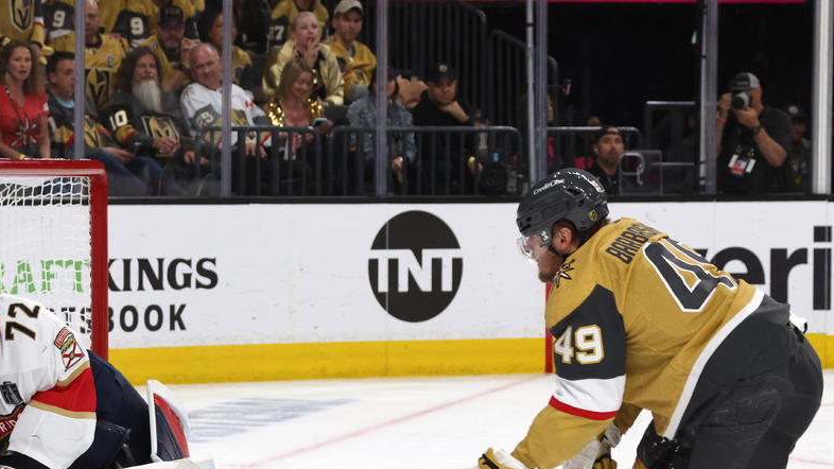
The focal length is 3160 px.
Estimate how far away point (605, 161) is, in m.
17.016
